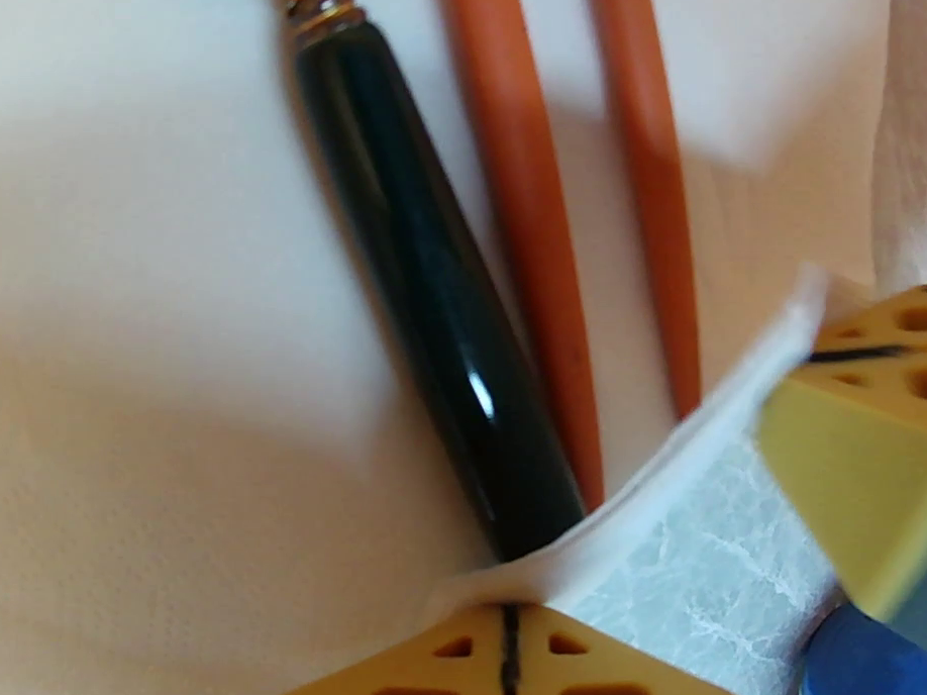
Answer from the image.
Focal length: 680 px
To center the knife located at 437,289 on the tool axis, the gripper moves 0.0 centimeters to the left and 4.9 centimeters up.
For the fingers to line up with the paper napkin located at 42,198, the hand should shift 3.8 centimeters to the left.
